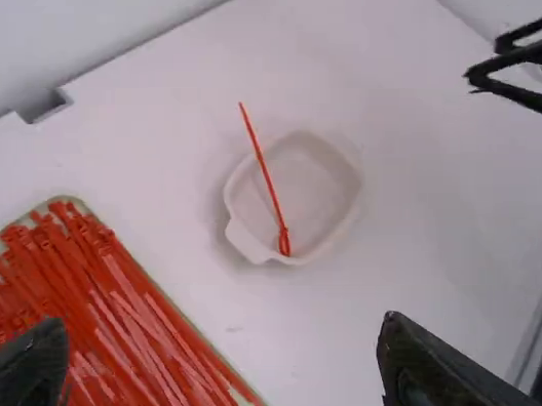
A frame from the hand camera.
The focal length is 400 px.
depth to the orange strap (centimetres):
50.3
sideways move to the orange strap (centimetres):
right by 7.9
